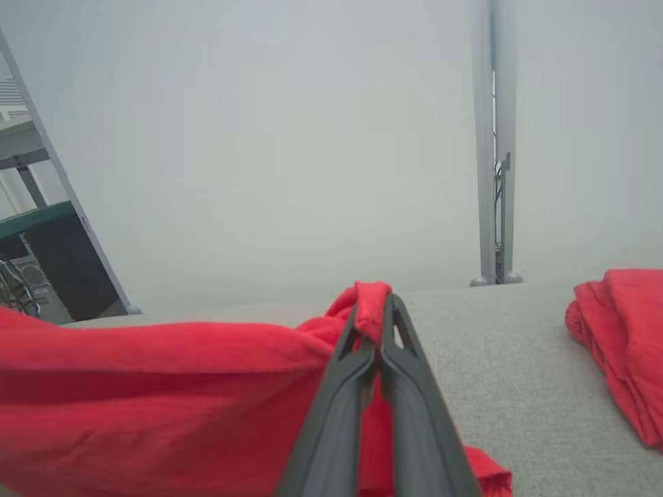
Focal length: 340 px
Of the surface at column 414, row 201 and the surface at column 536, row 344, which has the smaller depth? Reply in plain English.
The surface at column 536, row 344 is closest.
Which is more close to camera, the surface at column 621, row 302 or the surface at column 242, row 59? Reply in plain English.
Going with the surface at column 621, row 302.
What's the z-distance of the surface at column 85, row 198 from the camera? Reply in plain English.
I'd estimate 907 millimetres.
